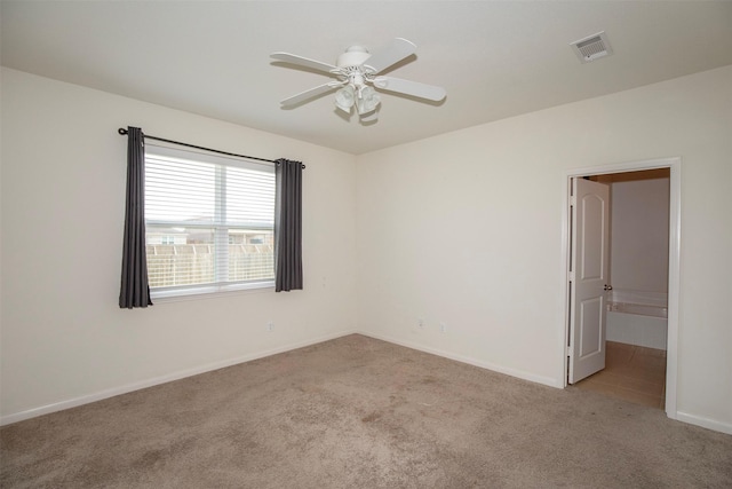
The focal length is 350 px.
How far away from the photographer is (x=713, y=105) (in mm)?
2668

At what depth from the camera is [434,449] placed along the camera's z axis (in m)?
2.41

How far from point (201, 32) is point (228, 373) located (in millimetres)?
3139

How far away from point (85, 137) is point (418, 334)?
13.4ft

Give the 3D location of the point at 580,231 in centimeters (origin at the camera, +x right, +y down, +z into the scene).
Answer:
(211, -12, 346)

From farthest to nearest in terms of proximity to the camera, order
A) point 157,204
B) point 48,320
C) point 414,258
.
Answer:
point 414,258 → point 157,204 → point 48,320

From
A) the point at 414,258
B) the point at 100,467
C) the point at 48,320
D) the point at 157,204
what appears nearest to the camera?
the point at 100,467

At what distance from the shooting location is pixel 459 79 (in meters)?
2.86

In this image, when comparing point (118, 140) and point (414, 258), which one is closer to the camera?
point (118, 140)

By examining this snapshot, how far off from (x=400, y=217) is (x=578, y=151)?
221cm

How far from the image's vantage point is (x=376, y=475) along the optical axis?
215cm

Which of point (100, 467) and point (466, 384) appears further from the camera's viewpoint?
point (466, 384)

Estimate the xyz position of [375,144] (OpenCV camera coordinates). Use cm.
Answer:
(13, -136, 483)

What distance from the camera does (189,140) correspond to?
12.0 ft

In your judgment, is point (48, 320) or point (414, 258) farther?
point (414, 258)

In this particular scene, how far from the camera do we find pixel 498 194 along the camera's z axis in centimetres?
387

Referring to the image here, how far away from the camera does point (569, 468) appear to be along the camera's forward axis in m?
2.22

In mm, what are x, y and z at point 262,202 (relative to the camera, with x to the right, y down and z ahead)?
(-1273, -521, 4336)

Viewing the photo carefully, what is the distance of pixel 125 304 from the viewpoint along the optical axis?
314 centimetres

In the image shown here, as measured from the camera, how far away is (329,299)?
16.7 feet

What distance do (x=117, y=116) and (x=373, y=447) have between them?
140 inches

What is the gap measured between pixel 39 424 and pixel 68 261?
1266mm

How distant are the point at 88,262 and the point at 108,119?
129 cm
